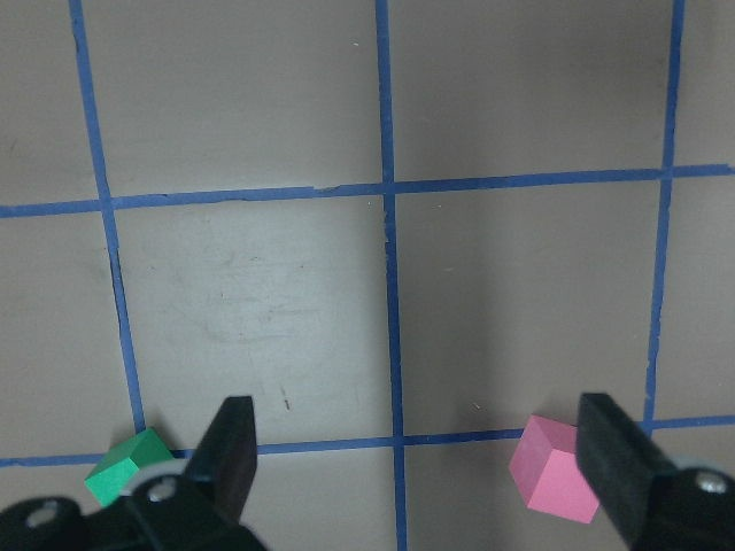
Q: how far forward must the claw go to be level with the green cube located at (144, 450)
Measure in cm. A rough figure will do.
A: 28
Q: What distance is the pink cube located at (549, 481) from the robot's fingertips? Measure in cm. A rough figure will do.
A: 35
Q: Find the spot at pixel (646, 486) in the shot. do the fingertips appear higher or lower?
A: higher
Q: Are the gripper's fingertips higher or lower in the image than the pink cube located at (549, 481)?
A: higher
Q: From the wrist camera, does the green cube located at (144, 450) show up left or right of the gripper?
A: left
